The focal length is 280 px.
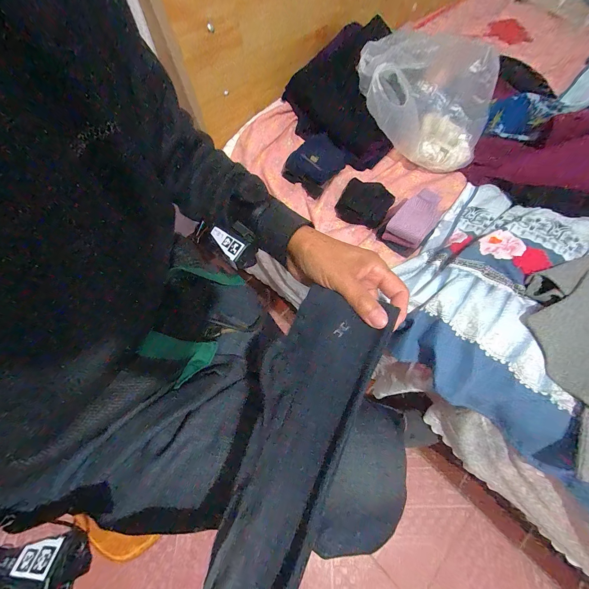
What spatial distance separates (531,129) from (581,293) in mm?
477

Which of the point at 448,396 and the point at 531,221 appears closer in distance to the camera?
the point at 448,396

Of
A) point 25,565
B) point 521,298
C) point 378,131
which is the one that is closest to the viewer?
point 25,565

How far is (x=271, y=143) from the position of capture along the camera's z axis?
0.704m

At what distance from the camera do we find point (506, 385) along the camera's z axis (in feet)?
1.671

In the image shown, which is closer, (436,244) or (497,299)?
(497,299)

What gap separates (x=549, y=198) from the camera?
0.686 metres

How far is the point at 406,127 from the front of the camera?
680 mm

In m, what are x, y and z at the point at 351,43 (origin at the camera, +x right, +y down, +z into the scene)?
(0.127, -0.554, 0.618)

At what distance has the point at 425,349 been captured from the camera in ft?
1.870

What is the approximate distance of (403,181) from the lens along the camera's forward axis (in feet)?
2.398

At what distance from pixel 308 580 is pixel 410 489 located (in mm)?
369

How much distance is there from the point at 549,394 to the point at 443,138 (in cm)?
59.9

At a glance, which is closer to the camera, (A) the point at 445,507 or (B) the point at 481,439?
(B) the point at 481,439

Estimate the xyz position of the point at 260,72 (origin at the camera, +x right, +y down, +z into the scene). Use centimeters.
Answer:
(-8.2, -53.8, 67.8)

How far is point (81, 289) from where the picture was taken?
32.7cm

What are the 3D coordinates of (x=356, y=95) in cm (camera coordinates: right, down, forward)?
(14.6, -46.4, 65.4)

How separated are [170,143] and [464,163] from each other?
2.302 feet

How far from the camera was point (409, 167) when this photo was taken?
72.8cm

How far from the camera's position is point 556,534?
63.0 cm

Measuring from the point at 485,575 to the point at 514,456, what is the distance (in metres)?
0.468

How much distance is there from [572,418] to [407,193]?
1.807ft

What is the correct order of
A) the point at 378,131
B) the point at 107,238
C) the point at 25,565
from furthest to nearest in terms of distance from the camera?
1. the point at 378,131
2. the point at 107,238
3. the point at 25,565
